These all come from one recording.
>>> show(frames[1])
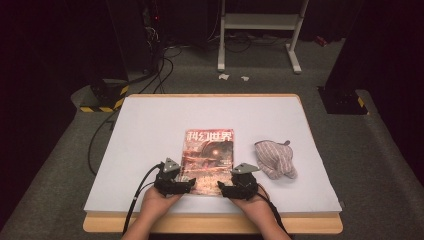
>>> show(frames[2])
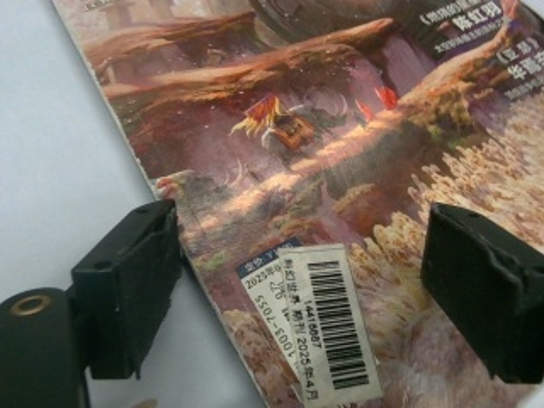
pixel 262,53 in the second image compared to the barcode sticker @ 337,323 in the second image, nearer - The barcode sticker @ 337,323 in the second image.
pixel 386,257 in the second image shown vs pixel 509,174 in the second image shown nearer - Pixel 386,257 in the second image shown.
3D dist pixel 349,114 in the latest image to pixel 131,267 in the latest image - 8.5 cm.
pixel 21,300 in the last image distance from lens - 5.9 cm.
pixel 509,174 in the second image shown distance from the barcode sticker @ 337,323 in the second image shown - 9.1 cm.
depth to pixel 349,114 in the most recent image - 12.1 cm.
